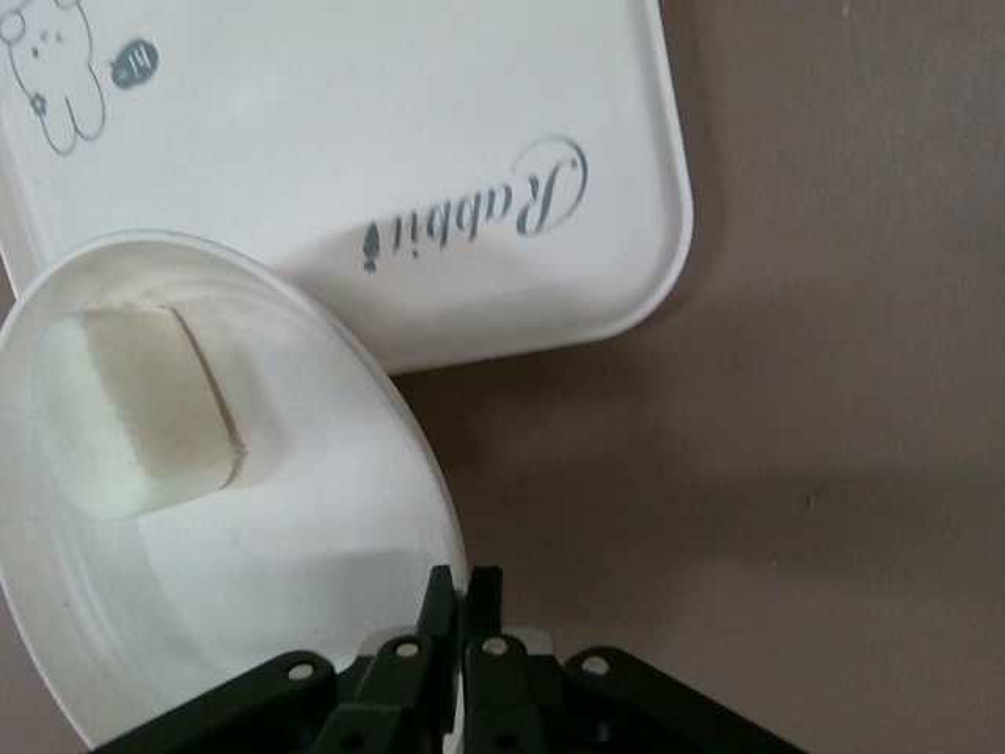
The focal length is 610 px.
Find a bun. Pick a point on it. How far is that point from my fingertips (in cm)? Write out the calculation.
Where the fingertips would meet: pixel (466, 600), depth: about 16.4 cm
Bun: pixel (140, 413), depth: about 17.4 cm
Ahead = object depth - fingertip depth = 17.4 - 16.4 = 1.0 cm
Right of the fingertips: about -9.5 cm
Down from the fingertips: about -5.0 cm
Distance = sqrt(ahead^2 + right^2 + down^2) = sqrt(1.0^2 + (-9.5)^2 + (-5.0)^2) = 10.8 cm
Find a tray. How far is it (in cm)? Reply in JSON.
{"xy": [394, 172], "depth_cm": 20.7}
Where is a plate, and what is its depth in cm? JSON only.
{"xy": [283, 629], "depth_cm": 20.6}
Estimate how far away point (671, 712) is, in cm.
9.6
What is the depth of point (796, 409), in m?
0.177
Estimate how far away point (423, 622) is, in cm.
13.1
